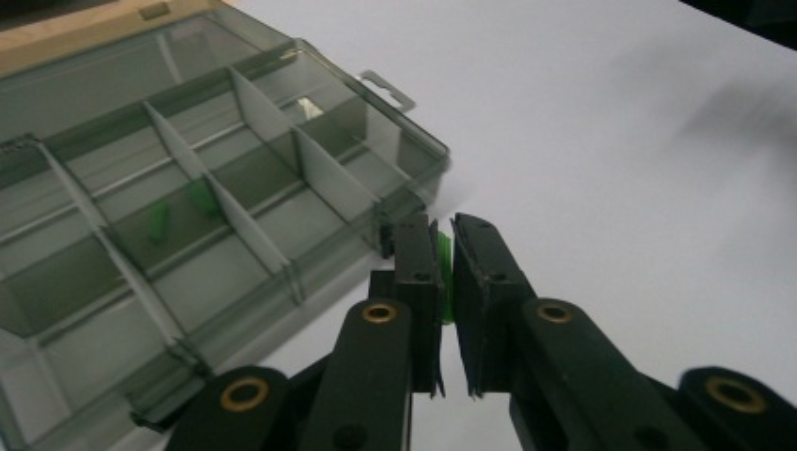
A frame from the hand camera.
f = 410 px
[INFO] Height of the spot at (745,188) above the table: 0cm
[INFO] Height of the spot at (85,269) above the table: 3cm
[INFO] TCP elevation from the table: 9cm
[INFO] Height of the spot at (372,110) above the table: 3cm
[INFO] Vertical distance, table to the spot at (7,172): 3cm
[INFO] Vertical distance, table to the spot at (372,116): 3cm
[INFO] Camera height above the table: 19cm
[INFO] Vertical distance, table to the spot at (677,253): 0cm
